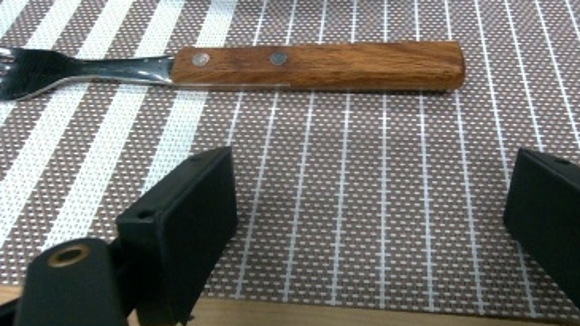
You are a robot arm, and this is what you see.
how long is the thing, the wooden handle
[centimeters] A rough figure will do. 10 centimeters
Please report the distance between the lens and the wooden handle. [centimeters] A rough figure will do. 11 centimeters
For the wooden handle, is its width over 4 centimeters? no
